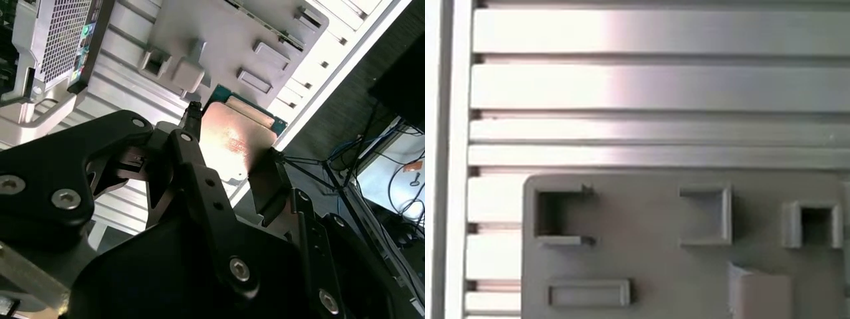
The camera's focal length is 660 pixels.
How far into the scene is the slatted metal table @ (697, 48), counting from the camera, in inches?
Looks like 18.3 in.
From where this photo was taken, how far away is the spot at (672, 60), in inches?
18.3 in.
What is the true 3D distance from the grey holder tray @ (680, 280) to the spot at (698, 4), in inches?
Roughly 7.6 in.
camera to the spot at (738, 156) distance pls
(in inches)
17.8 in.
